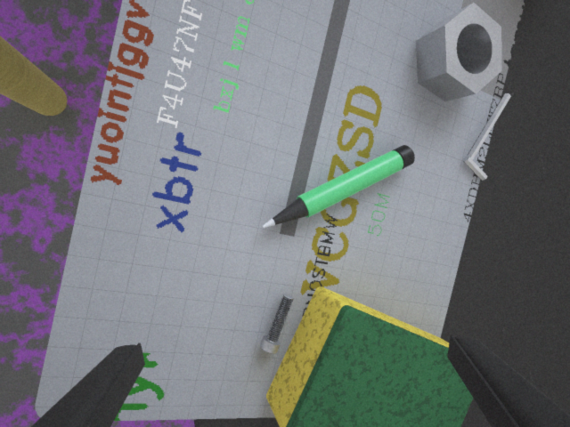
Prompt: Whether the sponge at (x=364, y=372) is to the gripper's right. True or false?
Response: true

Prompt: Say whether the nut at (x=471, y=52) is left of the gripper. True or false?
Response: false

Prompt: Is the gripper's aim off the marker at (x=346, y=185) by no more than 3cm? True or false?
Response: false

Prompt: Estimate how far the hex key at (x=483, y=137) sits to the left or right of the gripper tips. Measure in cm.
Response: For the hex key at (x=483, y=137): 12cm to the right.

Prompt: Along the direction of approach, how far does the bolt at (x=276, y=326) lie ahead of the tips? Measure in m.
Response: That'd be 0.05m.

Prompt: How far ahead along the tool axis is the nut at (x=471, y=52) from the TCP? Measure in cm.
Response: 12cm forward.

